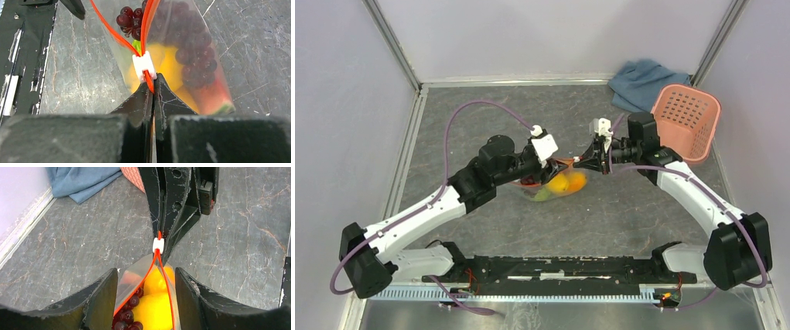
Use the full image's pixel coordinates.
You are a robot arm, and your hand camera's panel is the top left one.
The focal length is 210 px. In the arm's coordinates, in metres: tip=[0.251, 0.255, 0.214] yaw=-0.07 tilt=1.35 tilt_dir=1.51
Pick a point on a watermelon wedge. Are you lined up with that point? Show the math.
Watermelon wedge: pixel (217, 102)
Going straight down, the gripper lands at: (154, 75)
Error right in the image ≈ 0.096 m
Error up in the image ≈ 0.025 m (measured parallel to the ground, though from here the point appears below the landing spot)
Image right, in the arm's axes = (cos(yaw), sin(yaw)) = (cos(-0.07), sin(-0.07)) = (0.998, -0.070)
Image up, in the arm's axes = (-sin(yaw), cos(yaw)) = (0.070, 0.998)
Move = error right × image right + error up × image up = 0.096 × (0.998, -0.070) + 0.025 × (0.070, 0.998) = (0.098, 0.018) m
New position = tip + move = (0.251, 0.255) + (0.098, 0.018) = (0.349, 0.273) m
Length of the move = √(0.098² + 0.018²) = 0.100 m
Lined up (within 0.02 m)? 0.100 ≥ 0.02, so no
